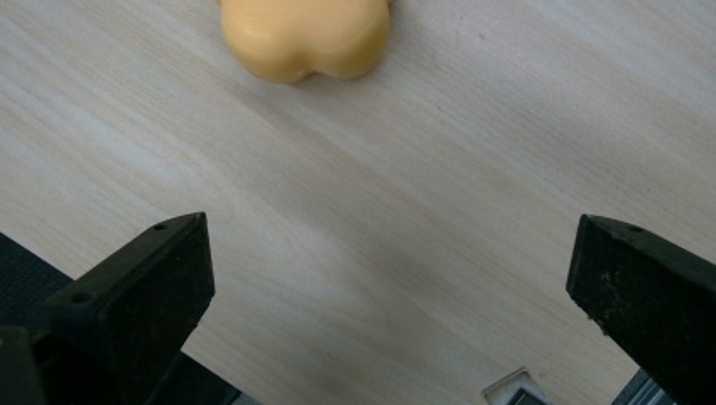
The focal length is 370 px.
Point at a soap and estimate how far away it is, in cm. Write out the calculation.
Pixel: (306, 34)
Edge pixels: (225, 42), (387, 42)
Size in pixels = 387 - 225 = 162 px
Real size ≈ 4.9 cm
Depth = focal length * real size / size in pixels = 370 * 4.9 / 162 = 11.2 cm
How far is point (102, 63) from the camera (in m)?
0.14
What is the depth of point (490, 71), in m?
0.13
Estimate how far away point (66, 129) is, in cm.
14.8
